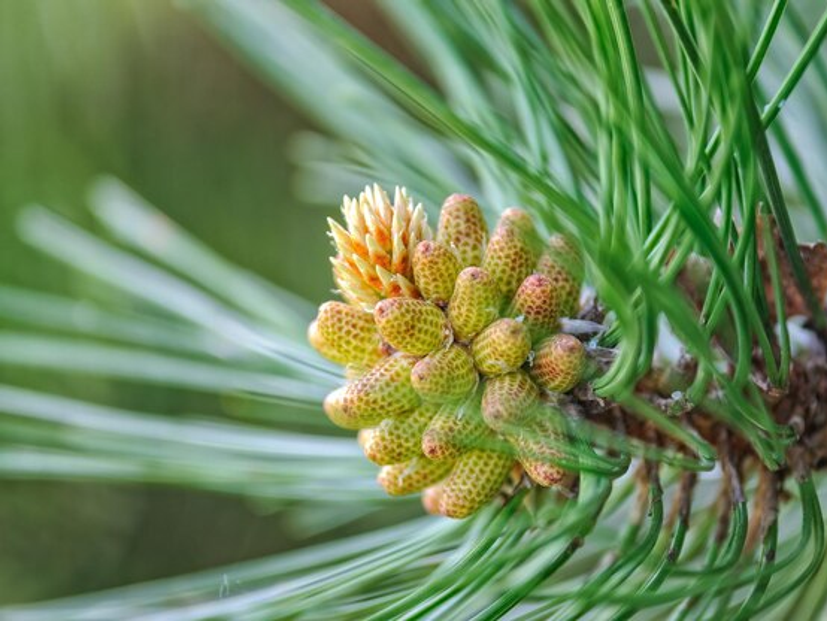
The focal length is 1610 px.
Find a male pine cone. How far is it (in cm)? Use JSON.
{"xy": [453, 347], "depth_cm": 19.7}
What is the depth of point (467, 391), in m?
0.197
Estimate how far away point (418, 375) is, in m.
0.193
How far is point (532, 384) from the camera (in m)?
0.194
